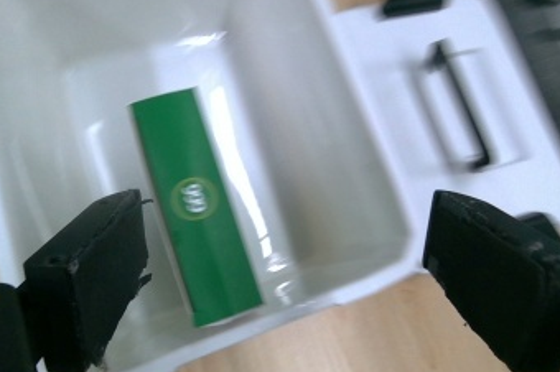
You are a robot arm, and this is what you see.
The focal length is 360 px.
**Is the green box's width under 2 in?
[a] No [b] Yes**
[b] Yes

